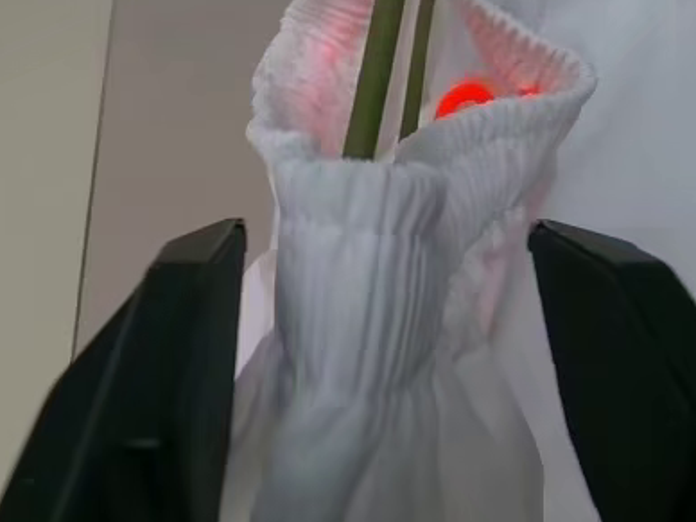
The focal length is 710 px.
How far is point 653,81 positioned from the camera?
10.28 inches

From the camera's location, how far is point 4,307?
0.31m

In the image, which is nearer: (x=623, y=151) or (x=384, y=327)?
(x=384, y=327)

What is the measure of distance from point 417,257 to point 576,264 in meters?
0.02

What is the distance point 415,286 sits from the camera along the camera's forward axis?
8.1cm

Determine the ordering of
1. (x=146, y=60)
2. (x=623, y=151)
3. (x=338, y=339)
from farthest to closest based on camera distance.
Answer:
(x=146, y=60) > (x=623, y=151) > (x=338, y=339)

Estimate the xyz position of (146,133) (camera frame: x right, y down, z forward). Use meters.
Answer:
(-0.100, -0.063, 0.338)

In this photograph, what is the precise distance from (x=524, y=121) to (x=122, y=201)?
24.9 cm

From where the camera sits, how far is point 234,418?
0.09 meters

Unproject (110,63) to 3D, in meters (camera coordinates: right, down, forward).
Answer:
(-0.132, -0.109, 0.375)

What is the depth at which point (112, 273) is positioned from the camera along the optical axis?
29.9 centimetres

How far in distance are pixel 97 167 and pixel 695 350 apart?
12.35 inches

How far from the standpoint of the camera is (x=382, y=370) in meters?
0.08

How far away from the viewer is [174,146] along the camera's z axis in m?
0.33

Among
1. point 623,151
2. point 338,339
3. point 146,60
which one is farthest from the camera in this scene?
point 146,60

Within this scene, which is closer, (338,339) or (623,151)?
(338,339)

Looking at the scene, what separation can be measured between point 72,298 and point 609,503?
26.2 cm

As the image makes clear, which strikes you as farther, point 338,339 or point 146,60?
point 146,60

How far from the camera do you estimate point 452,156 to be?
0.10 metres

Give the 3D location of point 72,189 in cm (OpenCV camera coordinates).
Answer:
(-13.4, -3.5, 33.5)

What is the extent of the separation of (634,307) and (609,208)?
0.594 ft

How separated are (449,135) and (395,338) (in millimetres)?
34

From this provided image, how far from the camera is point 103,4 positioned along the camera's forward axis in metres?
0.41
